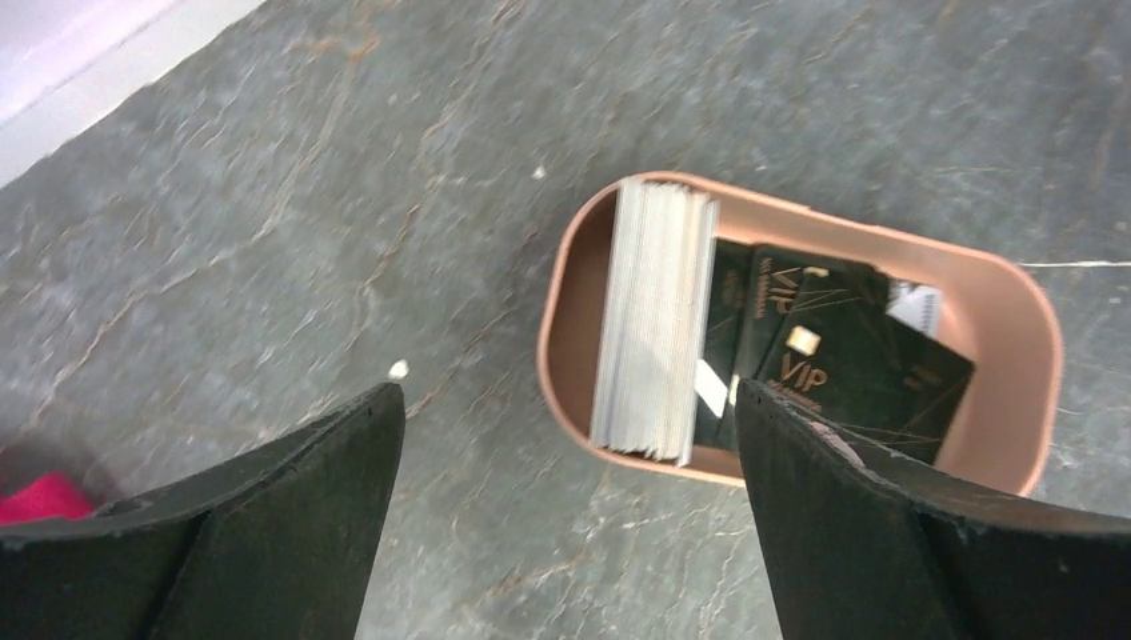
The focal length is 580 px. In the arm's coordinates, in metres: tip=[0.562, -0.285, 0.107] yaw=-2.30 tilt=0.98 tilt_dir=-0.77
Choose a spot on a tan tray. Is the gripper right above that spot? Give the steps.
Tan tray: at (999, 327)
Spot straight below the gripper: (559, 390)
Offset right in the image ~ 0.178 m
Offset up in the image ~ 0.024 m
Image right, in the arm's axes = (cos(yaw), sin(yaw)) = (cos(-2.30), sin(-2.30)) = (-0.666, -0.746)
Image up, in the arm's axes = (-sin(yaw), cos(yaw)) = (0.746, -0.666)
Move = offset right * image right + offset up * image up = 0.178 * (-0.666, -0.746) + 0.024 * (0.746, -0.666) = (-0.101, -0.149) m
New position = tip + move = (0.562, -0.285) + (-0.101, -0.149) = (0.461, -0.434) m
Length of the move = sqrt((-0.101)**2 + (-0.149)**2) = 0.180 m
Lined up (within 0.02 m)? 0.180 >= 0.02, so no
